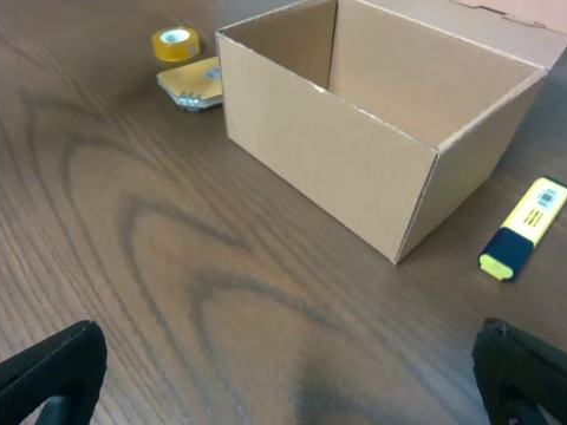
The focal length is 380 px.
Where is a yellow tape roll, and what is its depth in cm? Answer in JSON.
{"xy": [174, 40], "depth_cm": 45.3}
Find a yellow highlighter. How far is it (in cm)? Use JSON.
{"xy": [504, 255], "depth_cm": 25.3}
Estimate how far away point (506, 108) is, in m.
0.231
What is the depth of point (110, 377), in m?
0.213
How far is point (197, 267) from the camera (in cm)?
26.2
